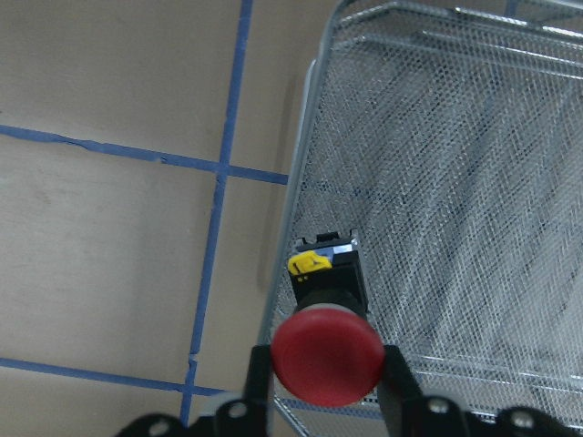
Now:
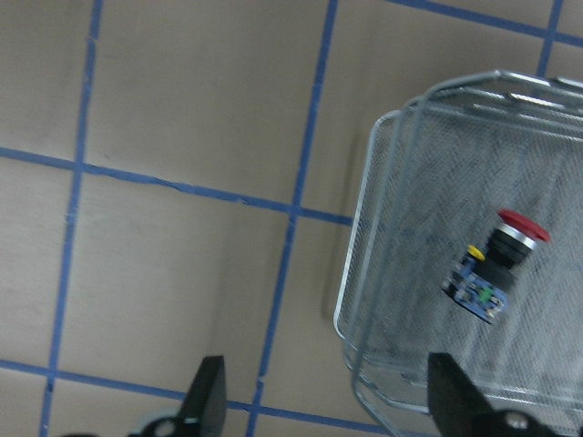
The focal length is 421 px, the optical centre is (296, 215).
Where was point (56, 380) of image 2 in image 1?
out of view
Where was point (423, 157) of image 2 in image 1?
[366, 106]
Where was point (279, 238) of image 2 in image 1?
[205, 202]
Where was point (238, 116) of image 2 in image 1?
[149, 60]
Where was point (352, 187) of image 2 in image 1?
[287, 141]
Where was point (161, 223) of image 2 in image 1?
[69, 187]
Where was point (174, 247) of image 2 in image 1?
[86, 214]
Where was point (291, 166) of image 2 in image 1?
[214, 118]
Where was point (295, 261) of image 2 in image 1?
[225, 228]
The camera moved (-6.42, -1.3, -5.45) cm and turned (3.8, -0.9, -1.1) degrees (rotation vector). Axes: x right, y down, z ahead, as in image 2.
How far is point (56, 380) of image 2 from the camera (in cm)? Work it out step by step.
Match in image 1: out of view, so can't triangulate
Depth ≈ 48.6 cm
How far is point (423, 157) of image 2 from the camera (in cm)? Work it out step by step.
Match in image 1: (366, 106)
Lens distortion: small
With the camera's turn undone = (366, 106) rotated by (-3.8, 0.9, 1.1) degrees = (374, 136)
Disparity in x = 374 - 423 = -49 px
Pixels from centre = 374 - 296 = 78 px
Depth = (focal length * move right - pixels from centre * move ahead) / disparity = (421 * (-6.42) - 78 * (-5.45)) / (-49) = (-2702.82 - (-425.1)) / (-49) = -2277.72 / (-49) = 46.5 cm
